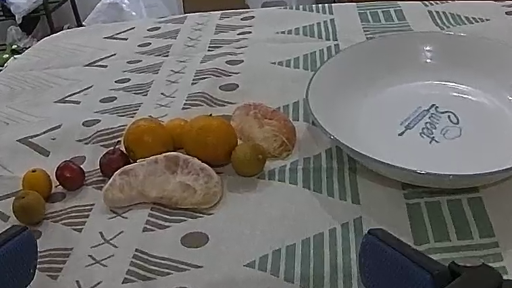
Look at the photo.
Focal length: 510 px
Measured horizontally, which is nearer the left border of the photo: the peeled pomelo segment or the peeled tangerine at (264, 128)?
the peeled pomelo segment
Hit the peeled pomelo segment from its right side, as seen in the image: would it move toward the picture's middle?
no
Sliding the brownish fruit at (28, 206) straight sideways out of the frame, which way is the shorter trip, right or left?
left
With y growing downward, would a filter keeping objects whose y is smaller than the y of the peeled tangerine at (264, 128) keep the peeled pomelo segment?
no
